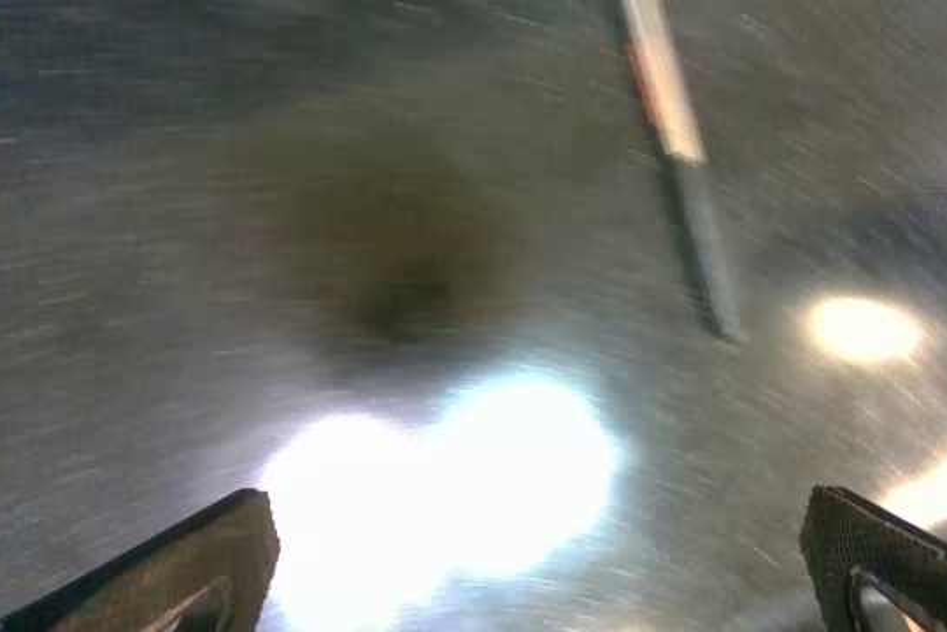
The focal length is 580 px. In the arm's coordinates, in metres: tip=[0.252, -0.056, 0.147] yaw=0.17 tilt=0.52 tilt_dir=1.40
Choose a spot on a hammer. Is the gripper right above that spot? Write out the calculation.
Hammer: at (679, 167)
Where the gripper would land: (482, 393)
Error right in the image ≈ 0.080 m
Error up in the image ≈ 0.095 m
Image right, in the arm's axes = (cos(yaw), sin(yaw)) = (cos(0.17), sin(0.17)) = (0.986, 0.169)
Image up, in the arm's axes = (-sin(yaw), cos(yaw)) = (-0.169, 0.986)
Move = error right × image right + error up × image up = 0.080 × (0.986, 0.169) + 0.095 × (-0.169, 0.986) = (0.063, 0.107) m
Target = tip + move = (0.252, -0.056) + (0.063, 0.107) = (0.315, 0.051) m
Length of the move = √(0.063² + 0.107²) = 0.124 m
Lined up (within 0.02 m)? 0.124 ≥ 0.02, so no
